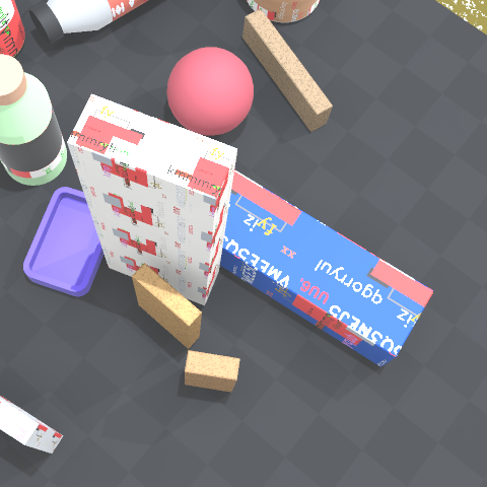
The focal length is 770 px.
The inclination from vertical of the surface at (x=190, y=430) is 90 degrees.
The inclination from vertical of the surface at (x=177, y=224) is 0 degrees.
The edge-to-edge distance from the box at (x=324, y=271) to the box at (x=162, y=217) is 0.5cm.
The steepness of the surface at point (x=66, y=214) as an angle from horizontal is 0 degrees.
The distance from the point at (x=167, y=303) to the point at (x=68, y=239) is 12.9cm.
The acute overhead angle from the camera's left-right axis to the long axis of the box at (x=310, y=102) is 57 degrees.
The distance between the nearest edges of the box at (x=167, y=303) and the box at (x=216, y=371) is 1.1cm.
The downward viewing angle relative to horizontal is 71 degrees.
